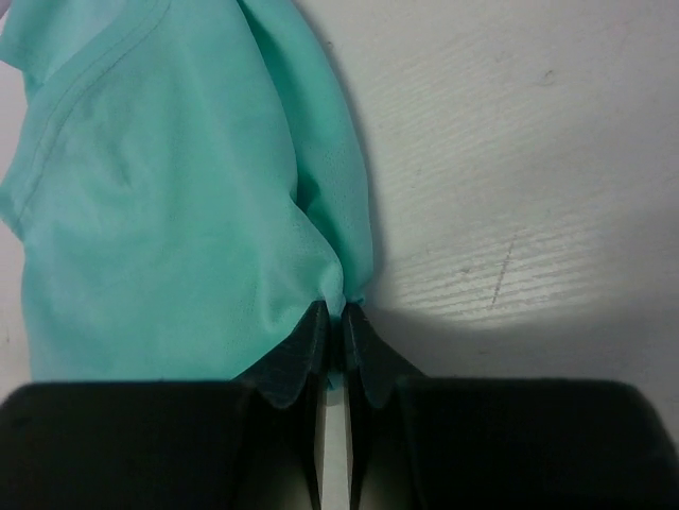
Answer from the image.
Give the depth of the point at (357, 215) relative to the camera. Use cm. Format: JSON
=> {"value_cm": 14.4}
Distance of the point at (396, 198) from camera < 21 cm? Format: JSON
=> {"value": true}
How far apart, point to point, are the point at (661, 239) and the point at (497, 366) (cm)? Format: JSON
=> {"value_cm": 5.3}
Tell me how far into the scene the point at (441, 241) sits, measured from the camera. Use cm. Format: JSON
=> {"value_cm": 13.3}
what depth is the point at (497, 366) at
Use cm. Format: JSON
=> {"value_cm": 12.2}
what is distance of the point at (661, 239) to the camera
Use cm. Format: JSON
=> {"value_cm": 10.3}
